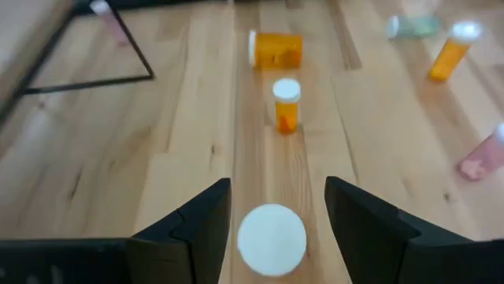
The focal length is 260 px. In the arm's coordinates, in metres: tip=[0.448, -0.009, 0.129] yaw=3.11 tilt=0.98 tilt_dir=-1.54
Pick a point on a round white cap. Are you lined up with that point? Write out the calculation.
Round white cap: pixel (272, 233)
Spot straight below the gripper: (281, 236)
Gap right in the picture ≈ -0.007 m
Gap up in the picture ≈ 0.003 m
Picture right, in the arm's axes = (cos(yaw), sin(yaw)) = (cos(3.11), sin(3.11)) = (-1.000, 0.032)
Picture up, in the arm's axes = (-sin(yaw), cos(yaw)) = (-0.032, -1.000)
Move = gap right × picture right + gap up × picture up = -0.007 × (-1.000, 0.032) + 0.003 × (-0.032, -1.000) = (0.007, -0.003) m
New position = tip + move = (0.448, -0.009) + (0.007, -0.003) = (0.455, -0.012) m
Distance to move = √(0.007² + (-0.003)²) = 0.008 m
Lined up (within 0.02 m)? 0.008 < 0.02, so yes
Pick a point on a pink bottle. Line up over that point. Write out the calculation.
Pink bottle: pixel (483, 161)
Spot straight below the gripper: (281, 236)
Gap right in the picture ≈ 0.183 m
Gap up in the picture ≈ 0.070 m
Picture right, in the arm's axes = (cos(yaw), sin(yaw)) = (cos(3.11), sin(3.11)) = (-1.000, 0.032)
Picture up, in the arm's axes = (-sin(yaw), cos(yaw)) = (-0.032, -1.000)
Move = gap right × picture right + gap up × picture up = 0.183 × (-1.000, 0.032) + 0.070 × (-0.032, -1.000) = (-0.185, -0.064) m
New position = tip + move = (0.448, -0.009) + (-0.185, -0.064) = (0.263, -0.073) m
Distance to move = √((-0.185)² + (-0.064)²) = 0.196 m
Lined up before the move (within 0.02 m)? 0.196 ≥ 0.02, so no
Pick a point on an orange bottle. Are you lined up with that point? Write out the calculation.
Orange bottle: pixel (276, 48)
Spot straight below the gripper: (281, 236)
Gap right in the picture ≈ 0.007 m
Gap up in the picture ≈ 0.244 m
Picture right, in the arm's axes = (cos(yaw), sin(yaw)) = (cos(3.11), sin(3.11)) = (-1.000, 0.032)
Picture up, in the arm's axes = (-sin(yaw), cos(yaw)) = (-0.032, -1.000)
Move = gap right × picture right + gap up × picture up = 0.007 × (-1.000, 0.032) + 0.244 × (-0.032, -1.000) = (-0.015, -0.244) m
New position = tip + move = (0.448, -0.009) + (-0.015, -0.244) = (0.433, -0.253) m
Distance to move = √((-0.015)² + (-0.244)²) = 0.244 m
Lined up (within 0.02 m)? 0.244 ≥ 0.02, so no
